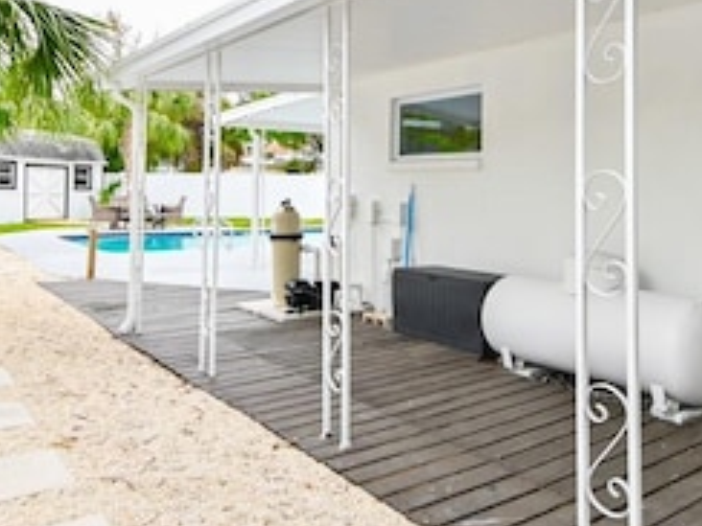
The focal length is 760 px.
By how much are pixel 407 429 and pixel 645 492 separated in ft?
4.59

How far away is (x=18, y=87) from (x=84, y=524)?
4665mm

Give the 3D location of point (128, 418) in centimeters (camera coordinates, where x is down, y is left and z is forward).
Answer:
(88, 130, 483)

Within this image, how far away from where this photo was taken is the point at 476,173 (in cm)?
672

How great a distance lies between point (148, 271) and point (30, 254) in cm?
329

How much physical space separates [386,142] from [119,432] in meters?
4.43

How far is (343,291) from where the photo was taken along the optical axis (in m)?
4.14

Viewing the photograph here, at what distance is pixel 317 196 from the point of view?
2380 centimetres

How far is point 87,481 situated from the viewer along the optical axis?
386 centimetres

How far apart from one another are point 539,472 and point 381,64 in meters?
4.66

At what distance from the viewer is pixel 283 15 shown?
4419 millimetres

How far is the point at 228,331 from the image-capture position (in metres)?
7.42

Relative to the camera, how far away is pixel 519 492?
358cm

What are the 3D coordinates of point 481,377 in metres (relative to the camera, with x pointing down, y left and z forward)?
(0.79, -0.96, 5.56)

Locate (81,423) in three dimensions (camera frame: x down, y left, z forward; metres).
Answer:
(0.89, 1.53, 4.73)

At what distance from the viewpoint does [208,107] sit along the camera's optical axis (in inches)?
239

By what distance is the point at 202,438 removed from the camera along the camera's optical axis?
4.43 m

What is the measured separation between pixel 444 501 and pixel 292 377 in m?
2.36
